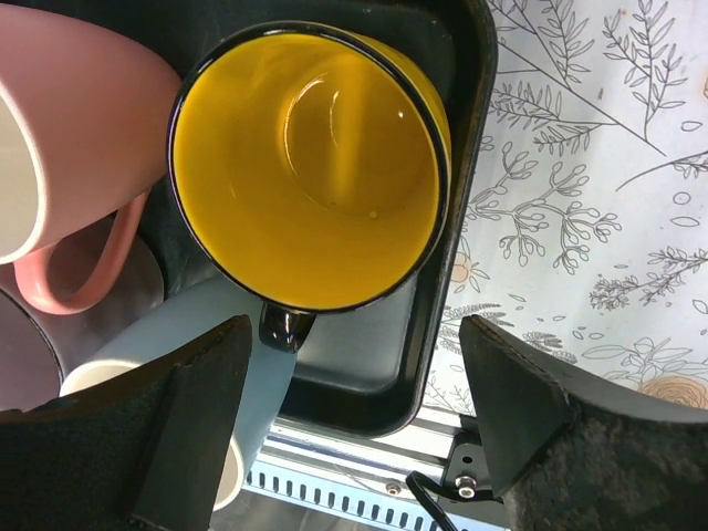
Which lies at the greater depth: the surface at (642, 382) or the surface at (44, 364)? the surface at (642, 382)
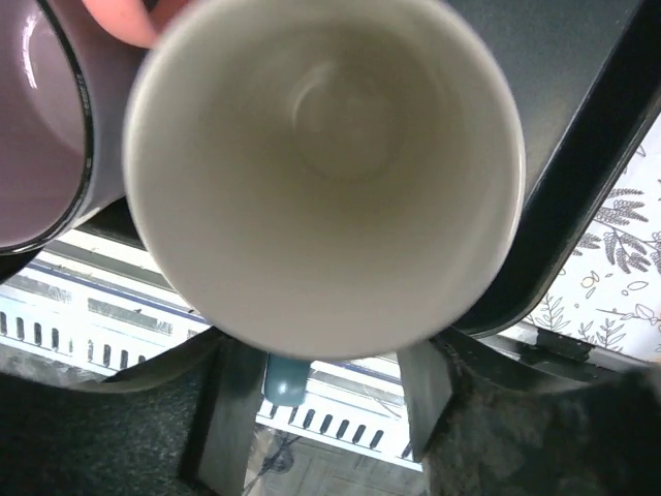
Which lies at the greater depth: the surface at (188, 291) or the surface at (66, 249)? the surface at (66, 249)
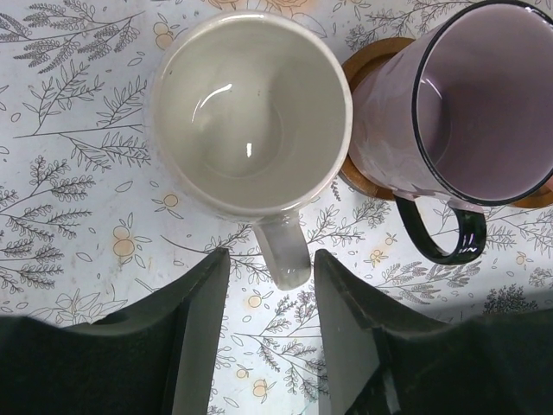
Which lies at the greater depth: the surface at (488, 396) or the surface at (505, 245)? the surface at (505, 245)
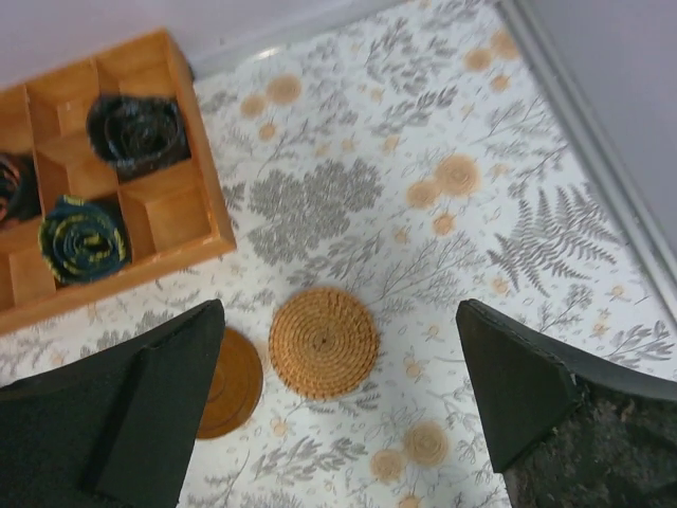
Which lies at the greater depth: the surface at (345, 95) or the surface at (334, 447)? the surface at (345, 95)
